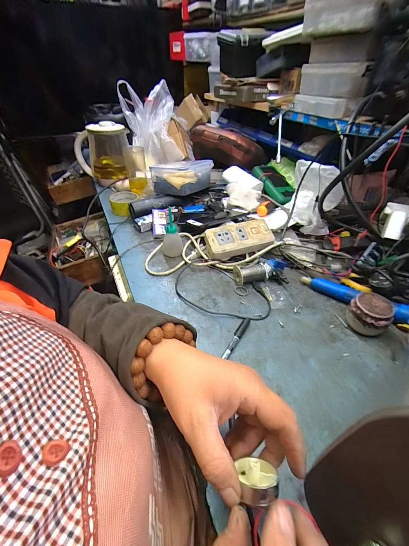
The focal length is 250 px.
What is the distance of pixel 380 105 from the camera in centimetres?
51.1

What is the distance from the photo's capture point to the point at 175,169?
73.7 cm

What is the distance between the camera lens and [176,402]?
0.727 ft

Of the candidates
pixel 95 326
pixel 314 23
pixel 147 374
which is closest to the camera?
pixel 147 374

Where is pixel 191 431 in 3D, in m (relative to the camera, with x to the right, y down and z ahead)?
(-0.011, 0.130, 0.209)

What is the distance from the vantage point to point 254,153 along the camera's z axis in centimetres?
86.4

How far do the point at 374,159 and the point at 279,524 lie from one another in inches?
23.96

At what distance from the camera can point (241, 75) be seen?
89.9cm

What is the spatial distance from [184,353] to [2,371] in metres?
0.145

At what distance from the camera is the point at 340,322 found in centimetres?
45.3

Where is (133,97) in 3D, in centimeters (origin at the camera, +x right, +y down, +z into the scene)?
(-24.6, -61.0, 88.3)

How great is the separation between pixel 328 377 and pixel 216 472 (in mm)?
247

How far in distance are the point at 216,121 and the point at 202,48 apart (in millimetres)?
306

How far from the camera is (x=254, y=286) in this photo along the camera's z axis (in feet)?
1.722

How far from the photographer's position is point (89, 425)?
7.37 inches

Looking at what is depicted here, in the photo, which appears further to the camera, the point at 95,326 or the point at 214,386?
the point at 95,326

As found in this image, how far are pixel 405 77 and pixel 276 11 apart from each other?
0.458 meters

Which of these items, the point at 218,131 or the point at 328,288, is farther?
the point at 218,131

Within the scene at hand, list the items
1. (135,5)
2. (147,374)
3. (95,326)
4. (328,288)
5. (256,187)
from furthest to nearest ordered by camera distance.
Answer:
(135,5)
(256,187)
(328,288)
(95,326)
(147,374)

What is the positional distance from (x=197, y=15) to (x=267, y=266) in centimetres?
90.0

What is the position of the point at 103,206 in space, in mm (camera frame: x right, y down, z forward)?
(-335, -221, 843)

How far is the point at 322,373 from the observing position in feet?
1.240

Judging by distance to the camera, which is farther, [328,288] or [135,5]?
[135,5]
